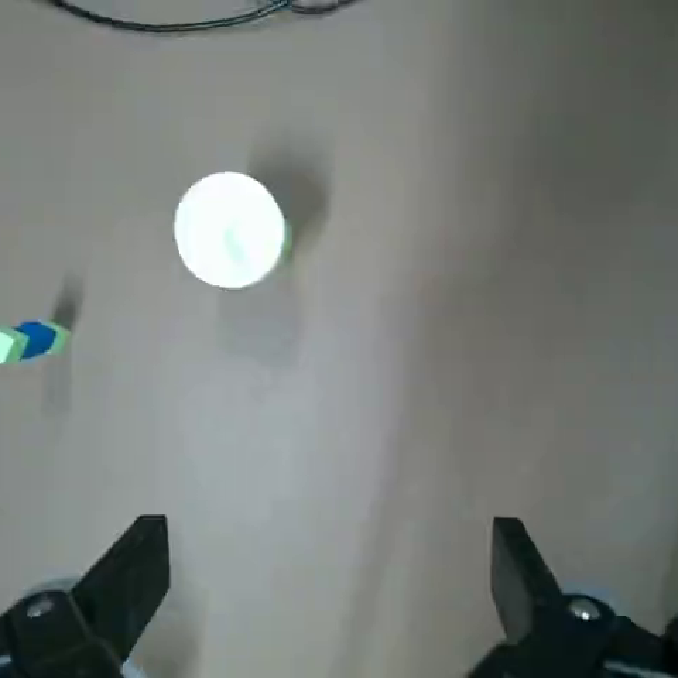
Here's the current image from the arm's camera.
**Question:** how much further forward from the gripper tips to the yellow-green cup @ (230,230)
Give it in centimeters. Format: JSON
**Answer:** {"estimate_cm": 22.3}

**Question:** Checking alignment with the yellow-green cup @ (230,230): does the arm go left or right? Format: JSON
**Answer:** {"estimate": "left"}

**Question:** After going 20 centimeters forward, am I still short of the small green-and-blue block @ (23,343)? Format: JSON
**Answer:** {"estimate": true}

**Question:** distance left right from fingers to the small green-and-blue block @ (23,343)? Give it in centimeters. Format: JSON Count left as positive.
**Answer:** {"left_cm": 25.4}

